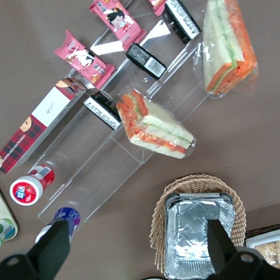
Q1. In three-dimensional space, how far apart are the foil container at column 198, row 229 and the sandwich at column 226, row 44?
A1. ~44.8 centimeters

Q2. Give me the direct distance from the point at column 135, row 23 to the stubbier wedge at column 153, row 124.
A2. ~25.4 centimeters

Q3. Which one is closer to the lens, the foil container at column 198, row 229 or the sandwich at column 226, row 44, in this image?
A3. The sandwich

